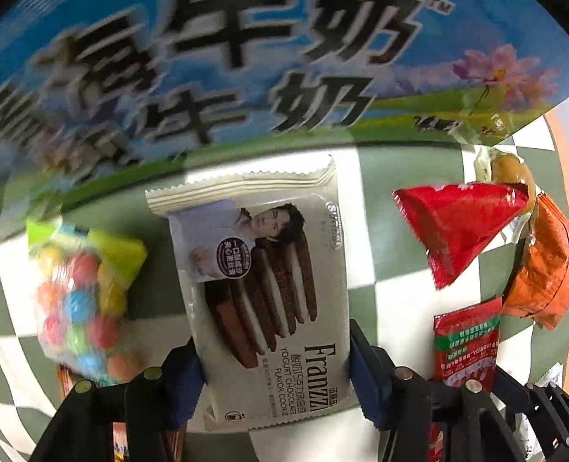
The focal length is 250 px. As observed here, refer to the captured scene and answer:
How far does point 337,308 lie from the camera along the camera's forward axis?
3.27 inches

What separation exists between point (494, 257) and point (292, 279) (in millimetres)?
182

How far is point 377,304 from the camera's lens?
14.1 centimetres

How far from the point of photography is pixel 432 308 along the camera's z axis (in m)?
0.143

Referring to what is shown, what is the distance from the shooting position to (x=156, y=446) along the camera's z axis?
0.037 metres

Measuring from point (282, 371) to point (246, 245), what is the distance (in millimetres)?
48

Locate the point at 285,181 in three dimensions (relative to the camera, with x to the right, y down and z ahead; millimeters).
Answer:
(0, -16, 81)

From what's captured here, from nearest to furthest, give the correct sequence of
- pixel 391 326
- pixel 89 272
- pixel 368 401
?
pixel 368 401
pixel 89 272
pixel 391 326

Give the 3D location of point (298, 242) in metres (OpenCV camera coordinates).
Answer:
(0.005, 0.004, 0.081)

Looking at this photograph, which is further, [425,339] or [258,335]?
[425,339]

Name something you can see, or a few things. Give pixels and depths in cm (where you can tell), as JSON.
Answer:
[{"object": "milk carton", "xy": [191, 59]}, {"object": "cookie pack", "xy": [262, 286], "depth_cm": 8.0}]

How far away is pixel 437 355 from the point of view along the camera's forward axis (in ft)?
0.442

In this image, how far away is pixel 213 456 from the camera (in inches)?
4.81

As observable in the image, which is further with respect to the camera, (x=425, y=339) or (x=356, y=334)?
(x=425, y=339)

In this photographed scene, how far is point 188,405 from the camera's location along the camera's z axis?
0.216ft

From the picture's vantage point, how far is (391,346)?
5.49 inches

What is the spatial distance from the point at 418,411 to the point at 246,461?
0.153 metres
